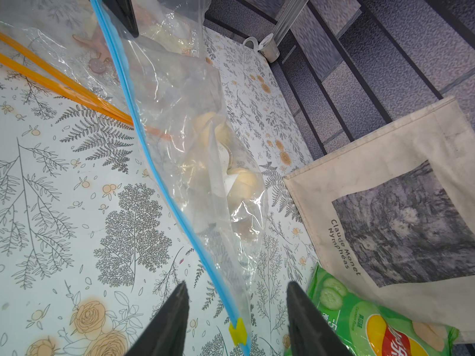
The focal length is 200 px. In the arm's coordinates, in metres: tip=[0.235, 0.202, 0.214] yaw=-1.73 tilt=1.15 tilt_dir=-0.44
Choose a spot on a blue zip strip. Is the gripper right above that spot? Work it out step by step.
Blue zip strip: pixel (108, 28)
Spot straight below the gripper: (144, 313)
Error right in the image ≈ -0.110 m
Error up in the image ≈ 0.167 m
Image right, in the arm's axes = (cos(yaw), sin(yaw)) = (cos(-1.73), sin(-1.73)) = (-0.159, -0.987)
Image up, in the arm's axes = (-sin(yaw), cos(yaw)) = (0.987, -0.159)
Move = error right * image right + error up * image up = -0.110 * (-0.159, -0.987) + 0.167 * (0.987, -0.159) = (0.182, 0.082) m
Goal = tip + move = (0.235, 0.202) + (0.182, 0.082) = (0.417, 0.284) m
Distance to move = sqrt(0.182^2 + 0.082^2) = 0.200 m
Lined up (within 0.02 m)? 0.200 >= 0.02, so no
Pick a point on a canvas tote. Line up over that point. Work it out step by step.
Canvas tote: pixel (407, 202)
Spot straight below the gripper: (144, 313)
Error right in the image ≈ 0.307 m
Error up in the image ≈ 0.139 m
Image right, in the arm's axes = (cos(yaw), sin(yaw)) = (cos(-1.73), sin(-1.73)) = (-0.159, -0.987)
Image up, in the arm's axes = (-sin(yaw), cos(yaw)) = (0.987, -0.159)
Move = error right * image right + error up * image up = 0.307 * (-0.159, -0.987) + 0.139 * (0.987, -0.159) = (0.088, -0.325) m
Goal = tip + move = (0.235, 0.202) + (0.088, -0.325) = (0.323, -0.123) m
Distance to move = sqrt(0.088^2 + (-0.325)^2) = 0.337 m
Lined up before the move (within 0.02 m)? 0.337 >= 0.02, so no
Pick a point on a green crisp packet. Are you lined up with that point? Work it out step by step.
Green crisp packet: pixel (373, 330)
Spot straight below the gripper: (144, 313)
Error right in the image ≈ 0.296 m
Error up in the image ≈ -0.012 m
Image right, in the arm's axes = (cos(yaw), sin(yaw)) = (cos(-1.73), sin(-1.73)) = (-0.159, -0.987)
Image up, in the arm's axes = (-sin(yaw), cos(yaw)) = (0.987, -0.159)
Move = error right * image right + error up * image up = 0.296 * (-0.159, -0.987) + (-0.012) * (0.987, -0.159) = (-0.059, -0.290) m
Goal = tip + move = (0.235, 0.202) + (-0.059, -0.290) = (0.176, -0.088) m
Distance to move = sqrt((-0.059)^2 + (-0.290)^2) = 0.296 m
Lined up (within 0.02 m)? 0.296 >= 0.02, so no
